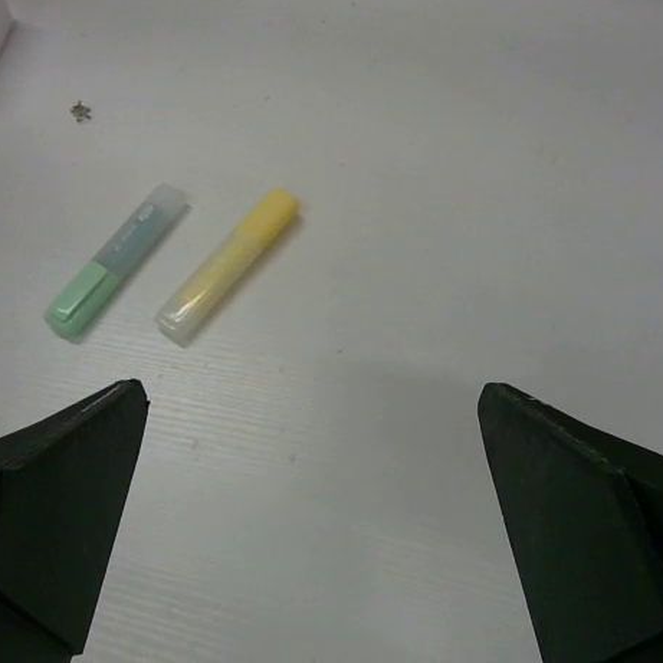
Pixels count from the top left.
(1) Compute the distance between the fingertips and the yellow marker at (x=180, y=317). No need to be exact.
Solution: about 199 millimetres
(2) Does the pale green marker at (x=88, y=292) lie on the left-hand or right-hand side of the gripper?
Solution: left
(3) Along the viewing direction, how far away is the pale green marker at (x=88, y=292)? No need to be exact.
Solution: about 333 millimetres
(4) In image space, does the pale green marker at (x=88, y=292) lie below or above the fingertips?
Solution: above
